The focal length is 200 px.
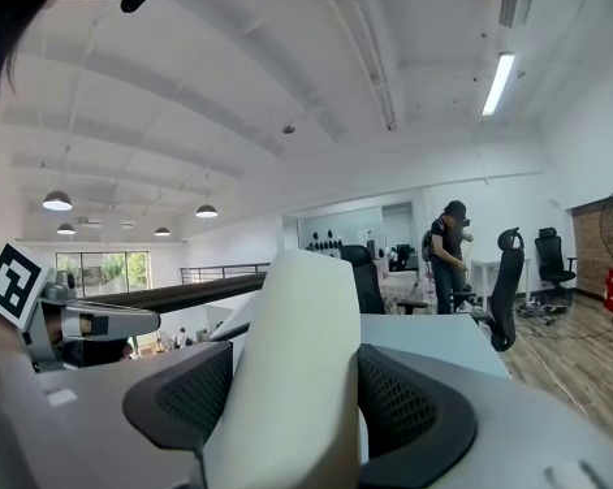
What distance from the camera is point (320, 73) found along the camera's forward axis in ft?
7.48

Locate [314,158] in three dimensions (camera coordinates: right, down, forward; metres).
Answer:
(0.187, -1.972, 4.257)

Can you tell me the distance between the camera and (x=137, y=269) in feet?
17.06

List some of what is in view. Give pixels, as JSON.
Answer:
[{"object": "case", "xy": [290, 379]}]

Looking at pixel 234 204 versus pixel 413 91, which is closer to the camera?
pixel 413 91

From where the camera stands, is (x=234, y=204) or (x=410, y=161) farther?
(x=234, y=204)

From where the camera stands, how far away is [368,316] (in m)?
0.94

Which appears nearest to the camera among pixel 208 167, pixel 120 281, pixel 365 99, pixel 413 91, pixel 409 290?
pixel 409 290

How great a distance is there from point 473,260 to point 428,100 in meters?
2.74

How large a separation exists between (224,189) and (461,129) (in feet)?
20.00

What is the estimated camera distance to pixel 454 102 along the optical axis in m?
2.42

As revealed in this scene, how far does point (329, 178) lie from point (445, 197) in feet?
7.50

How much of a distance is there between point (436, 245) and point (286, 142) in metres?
3.66

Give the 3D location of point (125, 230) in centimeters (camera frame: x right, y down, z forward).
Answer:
(-587.7, -49.1, 494.8)

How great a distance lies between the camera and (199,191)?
5.32m

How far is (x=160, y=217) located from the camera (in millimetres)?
5834

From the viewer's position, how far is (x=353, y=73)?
7.400 feet

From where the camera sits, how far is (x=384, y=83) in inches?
83.74
